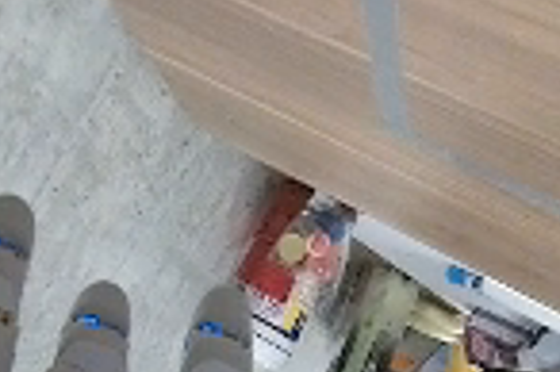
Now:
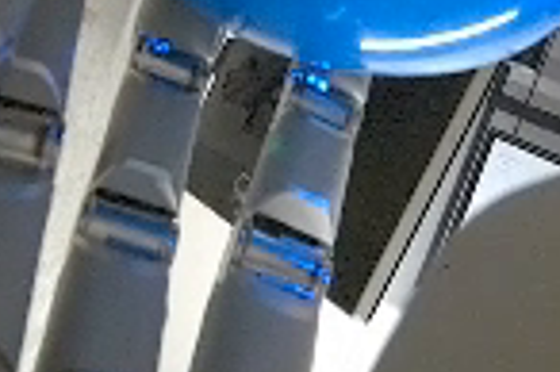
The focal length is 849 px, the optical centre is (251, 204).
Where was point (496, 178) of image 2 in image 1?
out of view
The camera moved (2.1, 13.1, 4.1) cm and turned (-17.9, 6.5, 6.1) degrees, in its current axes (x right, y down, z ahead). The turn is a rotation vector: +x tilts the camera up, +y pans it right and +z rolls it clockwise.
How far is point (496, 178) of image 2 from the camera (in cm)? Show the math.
Same point in image 1: out of view, so can't triangulate
Depth ≈ 215.6 cm
